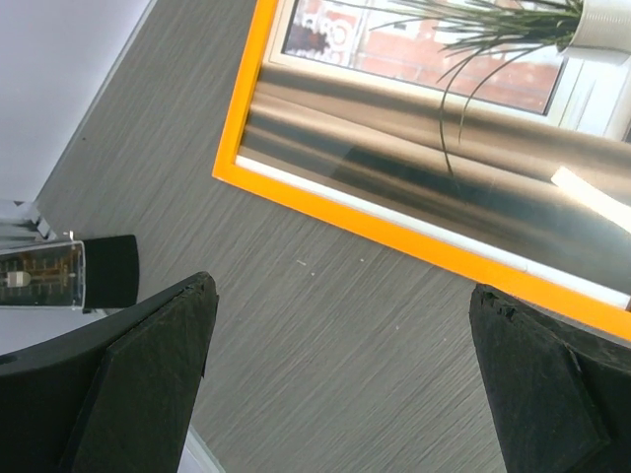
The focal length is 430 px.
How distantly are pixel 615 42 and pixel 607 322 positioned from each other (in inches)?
8.82

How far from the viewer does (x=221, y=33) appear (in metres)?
0.50

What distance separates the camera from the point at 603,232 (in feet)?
1.06

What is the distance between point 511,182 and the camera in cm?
35.5

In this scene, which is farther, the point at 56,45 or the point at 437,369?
the point at 56,45

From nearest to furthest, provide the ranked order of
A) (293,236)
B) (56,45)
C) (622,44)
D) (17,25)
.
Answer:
(622,44) < (293,236) < (17,25) < (56,45)

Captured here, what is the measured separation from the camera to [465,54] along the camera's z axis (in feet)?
1.22

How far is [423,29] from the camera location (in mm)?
389

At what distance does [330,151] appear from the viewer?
0.43 metres

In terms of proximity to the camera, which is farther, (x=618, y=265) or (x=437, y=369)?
(x=437, y=369)

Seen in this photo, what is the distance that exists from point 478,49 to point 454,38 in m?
0.03

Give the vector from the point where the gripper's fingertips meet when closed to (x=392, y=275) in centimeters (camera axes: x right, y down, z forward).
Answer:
(6.5, 1.9, 25.4)

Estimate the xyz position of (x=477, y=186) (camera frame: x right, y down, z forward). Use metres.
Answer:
(0.145, -0.044, 0.367)

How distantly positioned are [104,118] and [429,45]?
0.43 meters

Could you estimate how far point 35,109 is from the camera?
0.58 metres

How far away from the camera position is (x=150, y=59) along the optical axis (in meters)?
0.55

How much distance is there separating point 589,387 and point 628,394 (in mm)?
11

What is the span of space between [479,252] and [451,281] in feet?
0.12

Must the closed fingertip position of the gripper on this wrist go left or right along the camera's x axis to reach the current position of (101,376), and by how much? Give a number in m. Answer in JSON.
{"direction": "left", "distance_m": 0.050}

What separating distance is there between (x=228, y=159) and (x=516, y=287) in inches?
13.00

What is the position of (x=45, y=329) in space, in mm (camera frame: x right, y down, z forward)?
(-347, 121, 578)

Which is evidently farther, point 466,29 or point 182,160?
point 182,160

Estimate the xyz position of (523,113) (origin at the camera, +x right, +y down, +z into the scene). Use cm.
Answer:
(17.8, -10.5, 35.0)

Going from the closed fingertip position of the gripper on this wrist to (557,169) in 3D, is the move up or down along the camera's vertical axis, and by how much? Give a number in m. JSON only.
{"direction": "up", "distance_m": 0.074}

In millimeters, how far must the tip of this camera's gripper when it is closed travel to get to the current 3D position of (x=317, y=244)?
291

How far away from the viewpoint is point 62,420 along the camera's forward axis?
0.07 meters

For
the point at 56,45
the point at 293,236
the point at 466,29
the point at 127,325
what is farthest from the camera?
the point at 56,45
